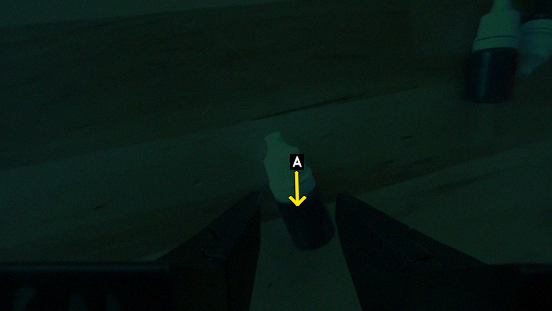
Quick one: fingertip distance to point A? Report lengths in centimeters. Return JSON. {"result_cm": 0.3}
